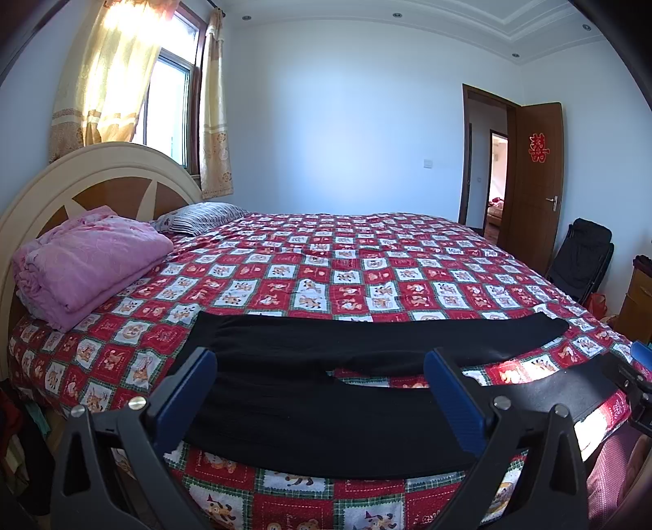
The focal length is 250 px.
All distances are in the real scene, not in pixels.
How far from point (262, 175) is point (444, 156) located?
76.32 inches

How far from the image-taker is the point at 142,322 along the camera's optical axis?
1.493 feet

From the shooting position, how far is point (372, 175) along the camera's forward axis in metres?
2.331

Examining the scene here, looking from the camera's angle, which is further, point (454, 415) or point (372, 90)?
point (372, 90)

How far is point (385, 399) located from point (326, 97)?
2.590 metres

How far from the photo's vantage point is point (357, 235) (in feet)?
3.704

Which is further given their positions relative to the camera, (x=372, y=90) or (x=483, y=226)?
(x=483, y=226)

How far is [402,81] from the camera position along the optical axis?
186.0cm

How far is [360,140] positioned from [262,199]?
3.885ft

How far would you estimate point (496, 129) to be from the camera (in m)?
3.099

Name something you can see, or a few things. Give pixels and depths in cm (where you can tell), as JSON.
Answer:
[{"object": "striped pillow", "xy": [200, 215], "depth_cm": 125.4}, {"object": "headboard", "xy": [102, 179]}, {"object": "folded pink blanket", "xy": [84, 260]}, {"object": "open door", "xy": [534, 179]}, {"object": "bed", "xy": [367, 260], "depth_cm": 82.5}, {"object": "black folding chair", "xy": [578, 260]}]

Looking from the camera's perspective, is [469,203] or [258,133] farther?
[469,203]

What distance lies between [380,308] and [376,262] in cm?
27.5

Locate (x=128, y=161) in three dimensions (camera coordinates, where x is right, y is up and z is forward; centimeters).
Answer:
(-96.6, 59.5, 89.4)

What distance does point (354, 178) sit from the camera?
7.726 feet

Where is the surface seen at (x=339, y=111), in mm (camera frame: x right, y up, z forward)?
(209, 1642, 2069)

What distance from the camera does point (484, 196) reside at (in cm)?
365.4

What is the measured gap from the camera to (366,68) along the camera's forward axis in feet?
5.993
